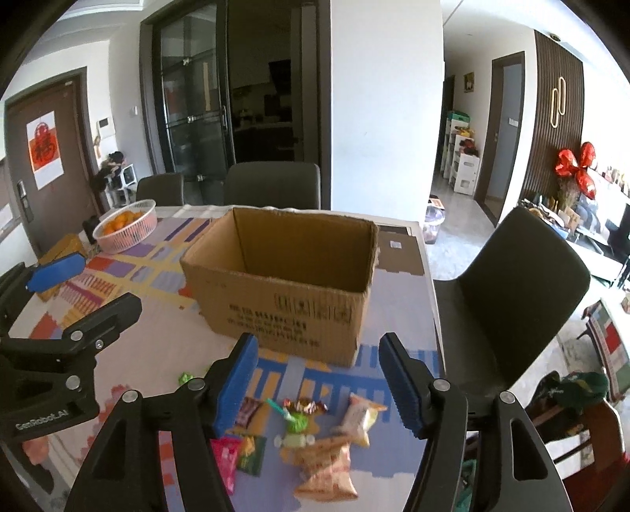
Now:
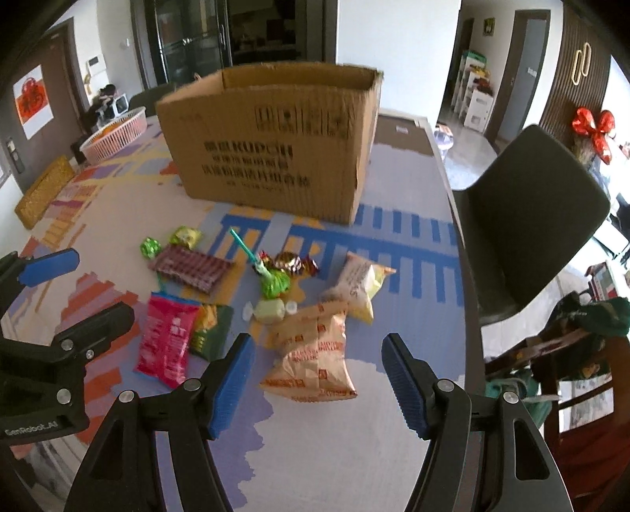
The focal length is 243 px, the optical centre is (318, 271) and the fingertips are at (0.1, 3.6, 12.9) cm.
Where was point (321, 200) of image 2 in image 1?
[328, 354]
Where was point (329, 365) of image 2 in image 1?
[340, 481]
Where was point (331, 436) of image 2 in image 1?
out of view
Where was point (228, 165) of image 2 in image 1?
[251, 323]
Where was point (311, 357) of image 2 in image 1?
[328, 477]
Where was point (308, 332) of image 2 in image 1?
[325, 461]
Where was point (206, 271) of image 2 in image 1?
[241, 409]
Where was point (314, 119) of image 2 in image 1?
[323, 310]
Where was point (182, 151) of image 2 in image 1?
[207, 303]
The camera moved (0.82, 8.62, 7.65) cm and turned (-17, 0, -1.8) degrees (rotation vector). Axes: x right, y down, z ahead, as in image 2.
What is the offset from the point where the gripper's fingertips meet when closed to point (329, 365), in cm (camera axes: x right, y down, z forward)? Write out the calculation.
In image 1: (340, 481)
Lens distortion: too large to triangulate
Depth ≈ 14.5 cm
Right of the camera ≈ 0.7 cm
Down from the camera ≈ 5.9 cm
From the fingertips = (right, down, depth) - fingertips = (0.7, 5.9, 14.5) - (0.1, 3.6, 12.9) = (0.6, 2.3, 1.6) cm
Would the fingertips close on that exact spot? no
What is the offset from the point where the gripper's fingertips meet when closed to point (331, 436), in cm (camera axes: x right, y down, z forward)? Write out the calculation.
In image 1: out of view, so can't triangulate
Depth ≈ 14.9 cm
Right of the camera ≈ 1.0 cm
Down from the camera ≈ 12.1 cm
From the fingertips = (right, down, depth) - fingertips = (1.0, 12.1, 14.9) - (0.1, 3.6, 12.9) = (0.9, 8.5, 2.0) cm
Would the fingertips close on that exact spot? no
